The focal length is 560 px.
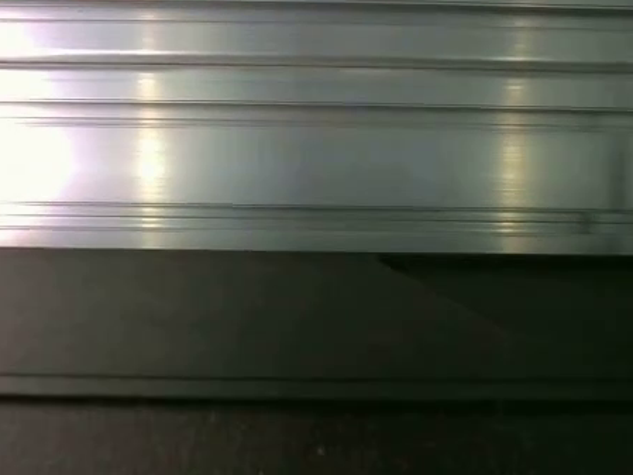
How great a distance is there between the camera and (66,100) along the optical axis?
0.724 ft

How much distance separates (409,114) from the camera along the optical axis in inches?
8.95

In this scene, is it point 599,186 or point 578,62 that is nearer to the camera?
point 578,62

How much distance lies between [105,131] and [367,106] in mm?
108

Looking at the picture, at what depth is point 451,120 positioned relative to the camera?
0.229m

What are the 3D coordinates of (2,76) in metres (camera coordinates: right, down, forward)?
(-0.127, -0.065, 0.218)

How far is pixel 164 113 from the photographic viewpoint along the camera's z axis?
0.223 metres

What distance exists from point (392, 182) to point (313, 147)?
3.7 cm

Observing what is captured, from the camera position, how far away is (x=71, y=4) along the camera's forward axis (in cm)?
21.2

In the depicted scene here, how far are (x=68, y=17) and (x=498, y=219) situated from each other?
0.645 ft

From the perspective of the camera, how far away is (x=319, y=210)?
239mm

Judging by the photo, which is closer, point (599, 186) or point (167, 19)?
point (167, 19)

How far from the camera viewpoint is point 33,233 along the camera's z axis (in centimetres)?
23.1

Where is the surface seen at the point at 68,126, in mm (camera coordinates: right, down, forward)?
(-102, -46, 224)

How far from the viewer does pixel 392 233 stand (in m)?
0.244

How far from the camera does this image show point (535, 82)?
226 mm

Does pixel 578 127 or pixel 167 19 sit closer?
pixel 167 19

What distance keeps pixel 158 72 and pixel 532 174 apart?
16.2 centimetres

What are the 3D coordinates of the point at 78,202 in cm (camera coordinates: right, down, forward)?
(-10.0, -1.5, 23.0)

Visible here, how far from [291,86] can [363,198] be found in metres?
0.055

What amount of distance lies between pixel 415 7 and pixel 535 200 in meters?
0.097
